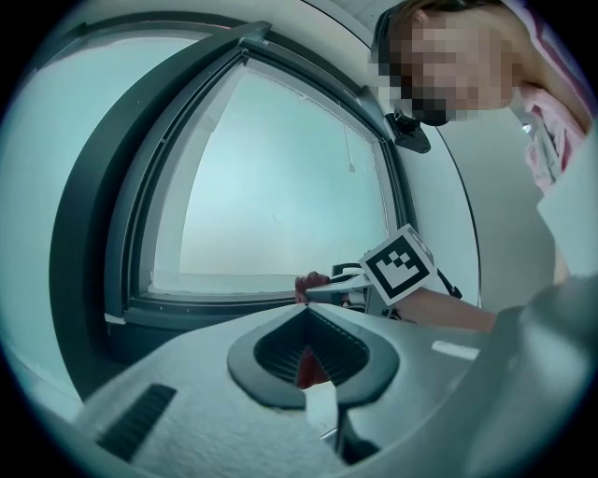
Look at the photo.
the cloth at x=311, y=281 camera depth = 23.9 centimetres.
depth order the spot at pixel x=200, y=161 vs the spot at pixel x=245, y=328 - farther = The spot at pixel x=200, y=161.
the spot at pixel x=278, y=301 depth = 22.8 centimetres.
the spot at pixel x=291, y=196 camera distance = 33.9 centimetres.
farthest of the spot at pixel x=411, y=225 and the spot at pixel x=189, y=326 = The spot at pixel x=411, y=225.
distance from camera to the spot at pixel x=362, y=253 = 46.1 centimetres.
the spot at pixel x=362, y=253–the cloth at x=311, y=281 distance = 29.1 centimetres.
